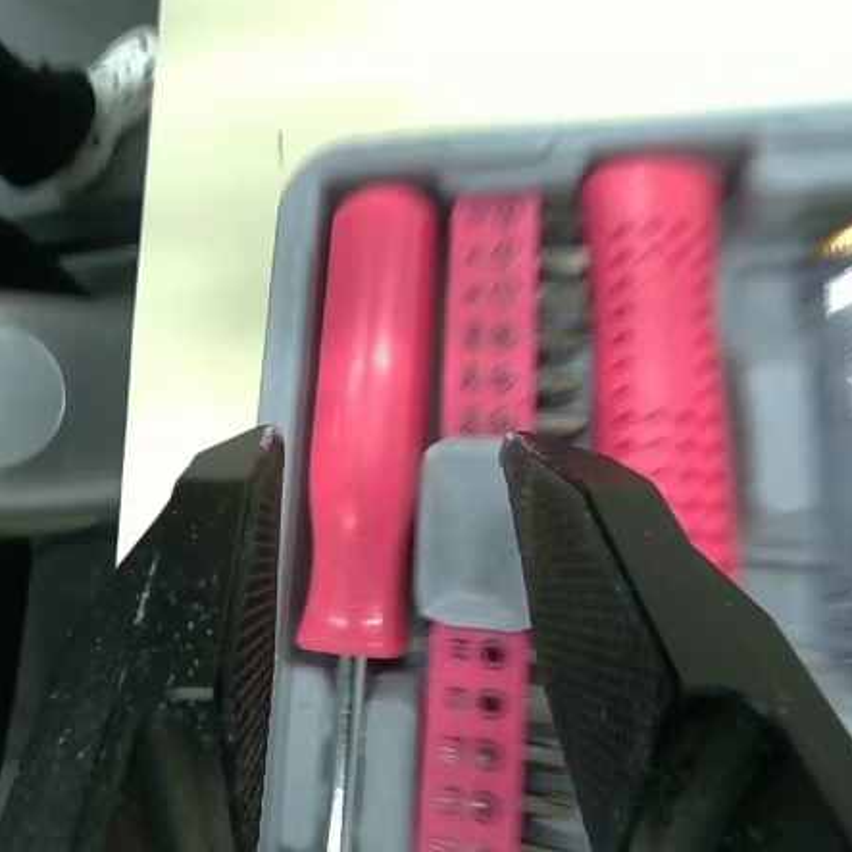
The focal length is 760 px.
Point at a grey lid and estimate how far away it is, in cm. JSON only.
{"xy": [466, 562], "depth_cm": 12.6}
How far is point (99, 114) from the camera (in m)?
0.96
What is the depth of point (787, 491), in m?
0.12
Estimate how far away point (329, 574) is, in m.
0.13
